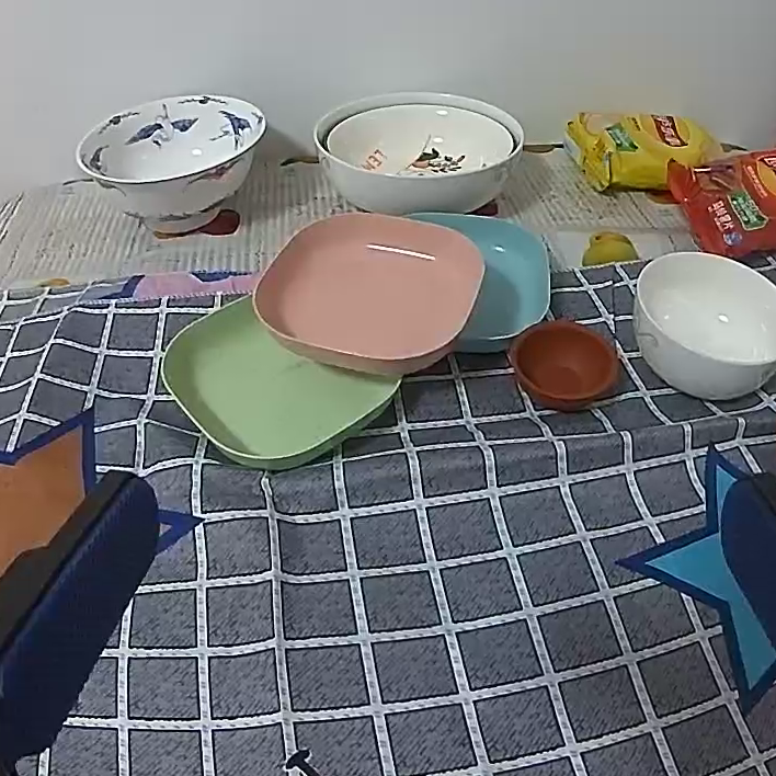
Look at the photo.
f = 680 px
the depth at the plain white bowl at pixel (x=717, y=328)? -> It's 0.481 meters away.
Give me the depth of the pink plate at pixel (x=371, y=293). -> The pink plate at pixel (x=371, y=293) sits about 0.475 meters away.
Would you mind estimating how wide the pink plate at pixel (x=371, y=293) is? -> My estimate is 0.145 meters.
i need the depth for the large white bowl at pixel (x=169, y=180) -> It's about 0.514 meters away.
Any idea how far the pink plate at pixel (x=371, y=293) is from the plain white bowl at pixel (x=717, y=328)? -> I'd say 0.260 meters.
